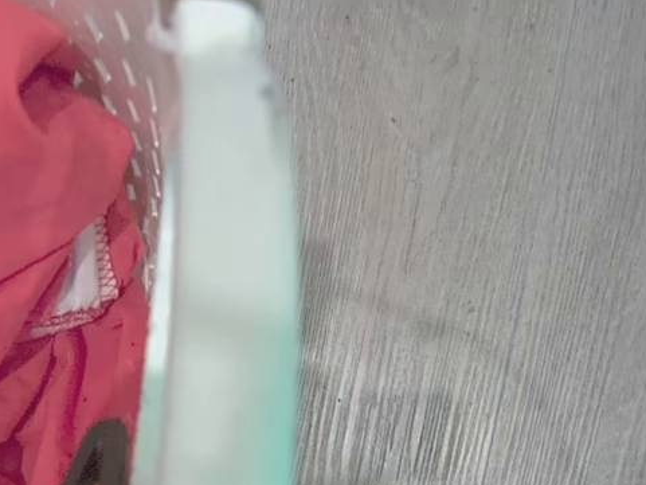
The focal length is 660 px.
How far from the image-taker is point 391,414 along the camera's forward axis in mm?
357

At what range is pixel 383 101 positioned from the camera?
0.38m

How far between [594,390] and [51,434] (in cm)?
31.3

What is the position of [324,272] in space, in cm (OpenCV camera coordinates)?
(-0.1, 1.6, 36.2)

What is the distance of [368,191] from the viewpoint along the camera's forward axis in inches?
14.67

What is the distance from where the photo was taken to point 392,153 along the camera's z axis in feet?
1.24

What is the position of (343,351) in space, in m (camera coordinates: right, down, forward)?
(0.009, 0.057, 0.358)

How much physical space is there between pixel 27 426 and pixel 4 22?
9.0 centimetres

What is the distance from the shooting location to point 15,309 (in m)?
0.12

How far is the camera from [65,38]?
124mm

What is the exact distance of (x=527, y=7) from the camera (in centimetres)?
40.0

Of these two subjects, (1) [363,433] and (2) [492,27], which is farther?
(2) [492,27]

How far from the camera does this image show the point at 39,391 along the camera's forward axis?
0.475 ft

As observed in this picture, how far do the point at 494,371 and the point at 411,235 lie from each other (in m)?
0.08

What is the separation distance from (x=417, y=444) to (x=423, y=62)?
7.88 inches

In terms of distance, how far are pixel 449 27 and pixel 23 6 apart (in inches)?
12.05

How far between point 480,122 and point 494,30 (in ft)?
0.16

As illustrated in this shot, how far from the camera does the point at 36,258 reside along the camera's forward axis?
0.12 m

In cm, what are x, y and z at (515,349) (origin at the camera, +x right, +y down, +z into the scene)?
(9.6, 5.7, 37.5)

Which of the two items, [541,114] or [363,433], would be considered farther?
[541,114]
